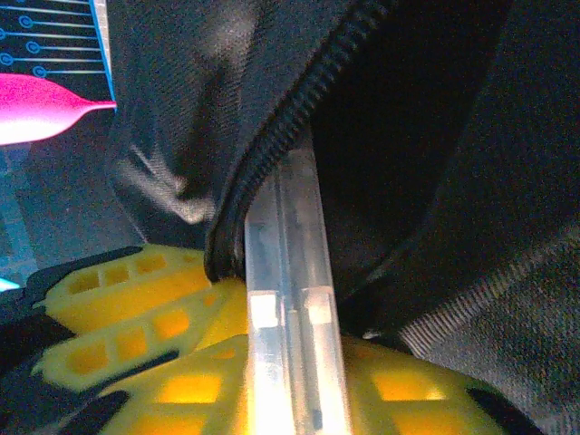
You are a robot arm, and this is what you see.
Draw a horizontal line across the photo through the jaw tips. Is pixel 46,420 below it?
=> yes
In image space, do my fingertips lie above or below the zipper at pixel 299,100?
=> below
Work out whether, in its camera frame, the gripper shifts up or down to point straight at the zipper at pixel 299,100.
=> up
